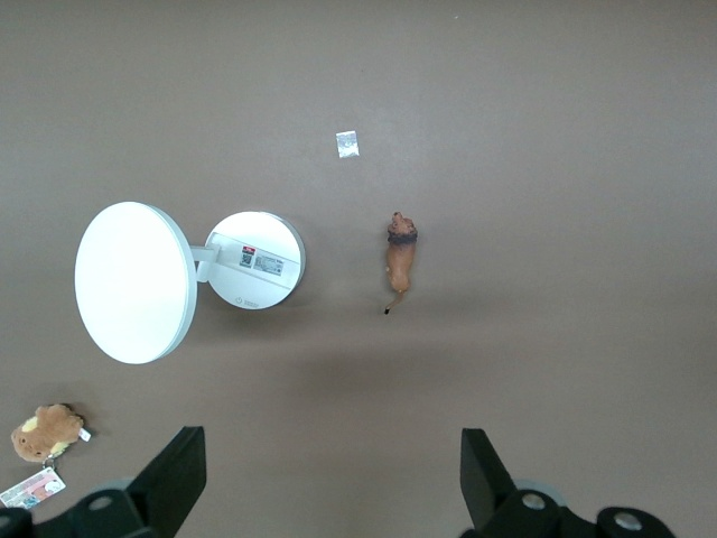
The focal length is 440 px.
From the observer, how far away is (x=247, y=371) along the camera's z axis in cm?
56.8

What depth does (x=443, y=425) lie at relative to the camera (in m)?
0.57

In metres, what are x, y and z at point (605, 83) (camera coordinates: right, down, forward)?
(0.291, -0.227, 0.514)

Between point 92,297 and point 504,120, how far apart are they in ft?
1.54

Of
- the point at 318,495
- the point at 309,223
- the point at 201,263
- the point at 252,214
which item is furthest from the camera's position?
the point at 318,495

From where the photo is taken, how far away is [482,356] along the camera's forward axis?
56.2cm

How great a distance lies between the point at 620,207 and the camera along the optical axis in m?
0.53

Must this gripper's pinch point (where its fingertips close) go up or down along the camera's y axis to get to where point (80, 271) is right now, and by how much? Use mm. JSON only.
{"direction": "up", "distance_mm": 64}

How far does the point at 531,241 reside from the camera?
0.54 meters

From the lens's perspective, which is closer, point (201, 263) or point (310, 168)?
point (201, 263)

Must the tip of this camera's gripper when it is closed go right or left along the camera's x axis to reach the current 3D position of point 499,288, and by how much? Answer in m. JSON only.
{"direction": "right", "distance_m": 0.184}

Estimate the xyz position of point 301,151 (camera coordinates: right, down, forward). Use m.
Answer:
(-0.073, -0.149, 0.529)

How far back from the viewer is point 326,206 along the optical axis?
538 mm

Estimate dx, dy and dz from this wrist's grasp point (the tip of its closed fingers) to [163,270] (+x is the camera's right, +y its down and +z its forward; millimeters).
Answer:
(-126, -64, 132)

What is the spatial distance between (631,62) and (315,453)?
0.63 m

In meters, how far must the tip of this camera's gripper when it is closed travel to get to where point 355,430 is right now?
0.44

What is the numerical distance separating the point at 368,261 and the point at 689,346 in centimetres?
43.1

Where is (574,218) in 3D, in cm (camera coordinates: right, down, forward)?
(26.3, -6.9, 53.7)

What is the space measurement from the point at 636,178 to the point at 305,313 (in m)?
0.44

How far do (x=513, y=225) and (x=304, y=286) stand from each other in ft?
0.90

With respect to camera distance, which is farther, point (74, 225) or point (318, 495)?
point (318, 495)

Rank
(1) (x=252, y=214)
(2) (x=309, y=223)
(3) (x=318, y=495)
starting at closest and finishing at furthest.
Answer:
(1) (x=252, y=214) < (2) (x=309, y=223) < (3) (x=318, y=495)

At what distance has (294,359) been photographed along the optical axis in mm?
565

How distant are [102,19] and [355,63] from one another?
304 mm

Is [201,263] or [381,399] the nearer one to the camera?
[201,263]

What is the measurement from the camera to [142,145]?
0.53 metres

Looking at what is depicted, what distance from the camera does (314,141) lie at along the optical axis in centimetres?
52.7
